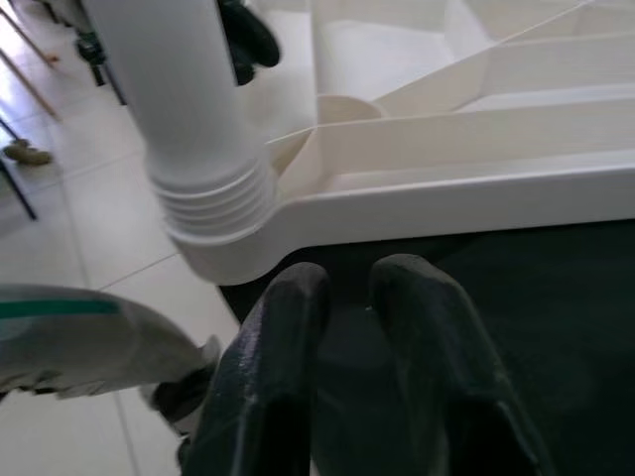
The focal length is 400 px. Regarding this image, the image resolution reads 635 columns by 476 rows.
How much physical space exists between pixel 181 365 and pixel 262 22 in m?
0.383

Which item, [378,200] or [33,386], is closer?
[378,200]

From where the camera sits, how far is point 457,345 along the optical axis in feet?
0.206

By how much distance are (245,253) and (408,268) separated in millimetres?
96

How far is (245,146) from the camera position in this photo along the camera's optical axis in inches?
5.79

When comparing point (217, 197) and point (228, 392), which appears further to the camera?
point (217, 197)

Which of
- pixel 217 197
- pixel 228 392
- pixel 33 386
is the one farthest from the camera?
pixel 33 386

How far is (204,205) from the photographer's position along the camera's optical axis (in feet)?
0.482

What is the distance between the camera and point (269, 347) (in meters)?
0.063

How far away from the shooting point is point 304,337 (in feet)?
0.217

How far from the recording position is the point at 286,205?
16.5 centimetres

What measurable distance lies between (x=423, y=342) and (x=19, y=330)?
30.8cm

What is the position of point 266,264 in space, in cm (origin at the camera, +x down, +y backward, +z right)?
(1.3, -17.7, -2.3)

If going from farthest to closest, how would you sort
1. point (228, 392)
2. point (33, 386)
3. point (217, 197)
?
point (33, 386)
point (217, 197)
point (228, 392)

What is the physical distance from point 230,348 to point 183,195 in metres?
0.090

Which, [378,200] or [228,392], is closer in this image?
[228,392]

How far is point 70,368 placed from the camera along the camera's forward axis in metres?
0.328

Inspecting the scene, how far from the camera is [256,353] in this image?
0.063 meters

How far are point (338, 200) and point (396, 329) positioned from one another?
0.096m

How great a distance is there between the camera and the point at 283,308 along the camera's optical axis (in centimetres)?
7.3

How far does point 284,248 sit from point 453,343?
0.403 ft

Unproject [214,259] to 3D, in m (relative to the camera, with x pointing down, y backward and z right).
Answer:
(0.010, -0.165, -0.042)

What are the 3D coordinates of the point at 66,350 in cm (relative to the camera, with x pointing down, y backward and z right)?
(9.1, -31.4, -19.7)
